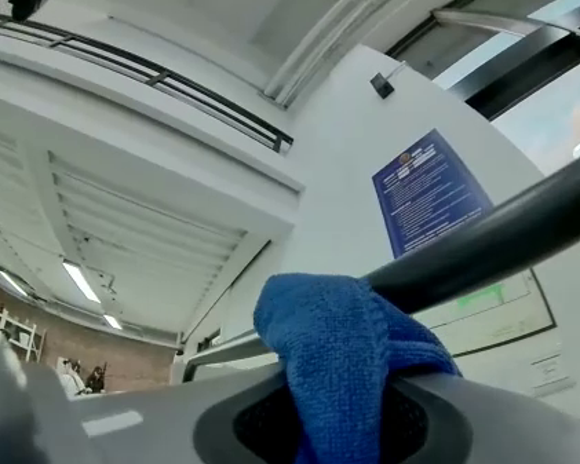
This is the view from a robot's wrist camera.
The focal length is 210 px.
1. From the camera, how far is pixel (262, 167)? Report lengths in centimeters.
Measured from the camera, pixel (262, 167) is 132 centimeters away.
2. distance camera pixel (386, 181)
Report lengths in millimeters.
Pixel (386, 181) appears at a camera distance of 687 millimeters.
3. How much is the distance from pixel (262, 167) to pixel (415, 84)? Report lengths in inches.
The real-world distance between pixel (262, 167) and pixel (415, 84) is approximately 38 inches.
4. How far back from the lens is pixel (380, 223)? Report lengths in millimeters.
Pixel (380, 223) lies at roughly 638 millimeters from the camera.
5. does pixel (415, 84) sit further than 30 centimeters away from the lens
yes
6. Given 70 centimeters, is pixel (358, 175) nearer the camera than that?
no
